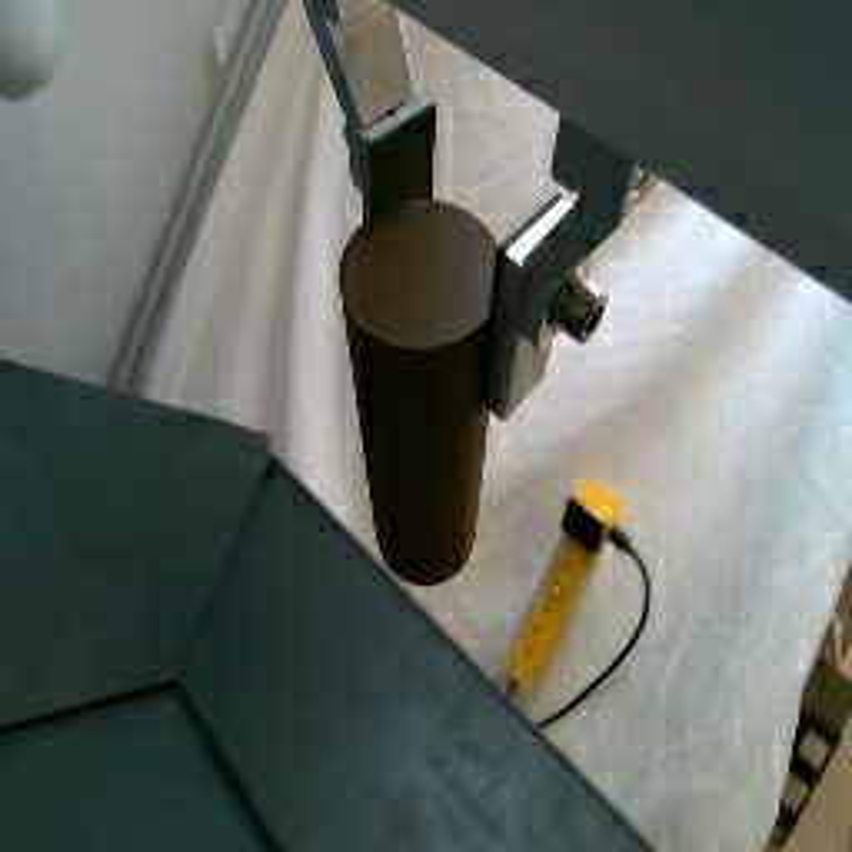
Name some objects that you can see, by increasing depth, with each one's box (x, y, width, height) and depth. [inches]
1. yellow power strip: [499, 479, 120, 217], 19.6 in
2. dark gray bin: [0, 363, 646, 489], 20.1 in

